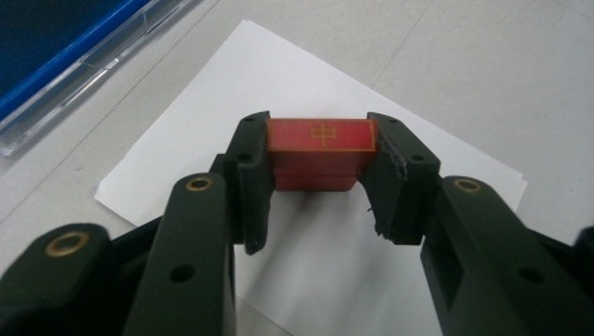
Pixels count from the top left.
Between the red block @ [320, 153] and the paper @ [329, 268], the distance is 0.06 metres.
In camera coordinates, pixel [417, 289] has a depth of 0.12 metres.
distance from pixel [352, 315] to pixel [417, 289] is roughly 0.03 metres
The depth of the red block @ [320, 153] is 0.08 metres.
